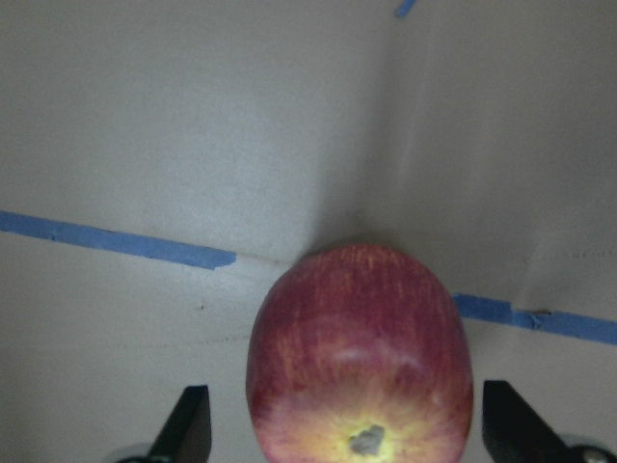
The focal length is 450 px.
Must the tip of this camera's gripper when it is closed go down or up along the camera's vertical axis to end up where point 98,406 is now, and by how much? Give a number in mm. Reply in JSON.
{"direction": "down", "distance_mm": 32}

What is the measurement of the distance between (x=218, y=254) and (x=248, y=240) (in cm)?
1.5

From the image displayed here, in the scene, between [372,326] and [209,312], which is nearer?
[372,326]

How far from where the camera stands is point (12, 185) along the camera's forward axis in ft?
0.631

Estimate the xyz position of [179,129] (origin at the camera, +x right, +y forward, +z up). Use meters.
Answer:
(-0.050, 0.171, 0.039)

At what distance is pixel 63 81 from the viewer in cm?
17.3

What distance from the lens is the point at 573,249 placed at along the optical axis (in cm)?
16.1

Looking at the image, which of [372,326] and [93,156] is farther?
[93,156]

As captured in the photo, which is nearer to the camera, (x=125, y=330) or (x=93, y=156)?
(x=93, y=156)

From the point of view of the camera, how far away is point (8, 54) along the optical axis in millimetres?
173

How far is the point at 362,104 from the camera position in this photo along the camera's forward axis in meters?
0.156

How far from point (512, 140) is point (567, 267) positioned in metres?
0.052

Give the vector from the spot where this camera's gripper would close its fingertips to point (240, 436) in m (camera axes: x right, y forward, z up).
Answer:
(-0.046, 0.058, -0.042)

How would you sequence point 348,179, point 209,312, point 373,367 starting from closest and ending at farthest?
point 373,367 < point 348,179 < point 209,312

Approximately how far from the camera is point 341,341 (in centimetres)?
12.2

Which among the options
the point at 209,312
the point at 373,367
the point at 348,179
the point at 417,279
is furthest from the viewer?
the point at 209,312

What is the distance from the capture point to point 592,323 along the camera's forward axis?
169 mm

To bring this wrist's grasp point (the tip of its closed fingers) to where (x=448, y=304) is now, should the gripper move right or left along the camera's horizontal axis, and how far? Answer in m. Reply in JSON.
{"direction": "right", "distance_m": 0.032}

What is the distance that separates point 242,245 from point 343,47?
0.277ft

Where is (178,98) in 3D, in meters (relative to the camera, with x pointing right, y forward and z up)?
(-0.049, 0.167, 0.049)

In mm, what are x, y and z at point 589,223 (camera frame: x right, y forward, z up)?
(98, 157, 3)

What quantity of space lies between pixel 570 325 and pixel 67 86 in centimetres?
21.4

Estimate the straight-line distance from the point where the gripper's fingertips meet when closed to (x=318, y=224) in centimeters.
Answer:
6.3

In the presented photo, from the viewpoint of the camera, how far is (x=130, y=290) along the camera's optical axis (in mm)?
200

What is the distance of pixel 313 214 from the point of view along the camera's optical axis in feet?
0.568

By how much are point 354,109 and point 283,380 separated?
0.093m

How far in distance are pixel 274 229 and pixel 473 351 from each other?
0.310ft
